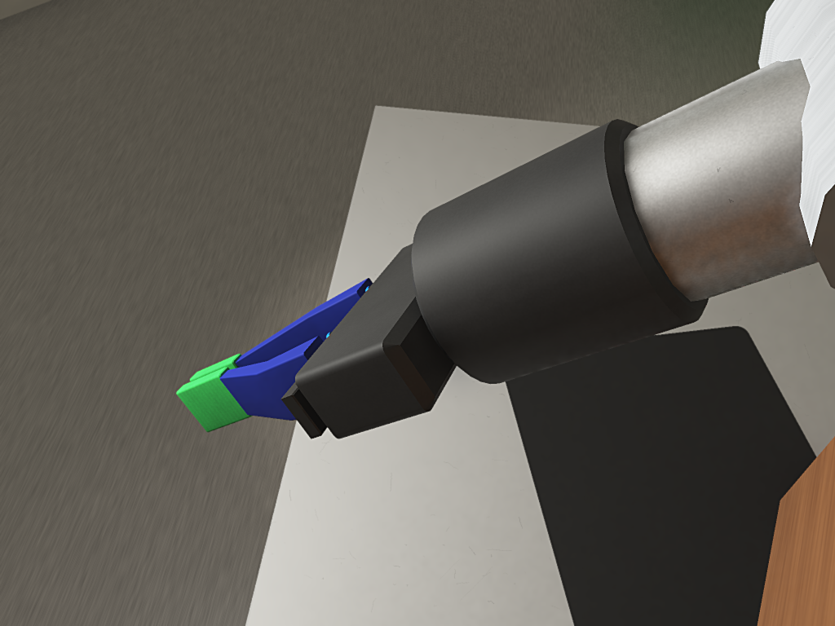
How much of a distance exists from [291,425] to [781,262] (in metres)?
1.46

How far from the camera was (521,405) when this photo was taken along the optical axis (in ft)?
2.27

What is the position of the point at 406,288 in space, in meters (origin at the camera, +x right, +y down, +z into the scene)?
(-0.004, -0.009, 0.270)

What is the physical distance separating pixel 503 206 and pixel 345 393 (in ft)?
0.25

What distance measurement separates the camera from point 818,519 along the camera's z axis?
0.555ft

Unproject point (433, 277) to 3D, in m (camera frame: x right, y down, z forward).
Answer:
(0.005, -0.011, 0.241)

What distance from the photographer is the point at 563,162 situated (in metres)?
0.22

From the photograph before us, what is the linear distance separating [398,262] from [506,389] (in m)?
0.41

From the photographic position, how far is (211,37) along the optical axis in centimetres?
250.8

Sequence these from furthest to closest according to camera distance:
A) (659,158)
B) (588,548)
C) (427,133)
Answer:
(427,133) > (588,548) > (659,158)

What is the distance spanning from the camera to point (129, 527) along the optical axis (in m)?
1.45

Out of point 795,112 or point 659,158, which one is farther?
point 659,158

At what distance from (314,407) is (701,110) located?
147 mm

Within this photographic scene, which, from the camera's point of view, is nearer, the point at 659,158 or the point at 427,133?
the point at 659,158

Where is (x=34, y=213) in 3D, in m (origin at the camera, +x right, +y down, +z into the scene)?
(-0.966, -0.250, 1.968)

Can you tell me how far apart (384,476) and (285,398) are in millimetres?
399

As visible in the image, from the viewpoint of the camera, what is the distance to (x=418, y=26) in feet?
8.48

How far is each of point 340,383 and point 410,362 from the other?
0.085 feet

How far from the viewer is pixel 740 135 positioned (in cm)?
19.3

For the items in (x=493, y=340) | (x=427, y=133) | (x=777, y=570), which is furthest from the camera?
(x=427, y=133)

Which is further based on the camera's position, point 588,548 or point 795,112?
point 588,548

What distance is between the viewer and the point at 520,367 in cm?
24.7

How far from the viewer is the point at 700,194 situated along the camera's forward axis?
0.651 ft
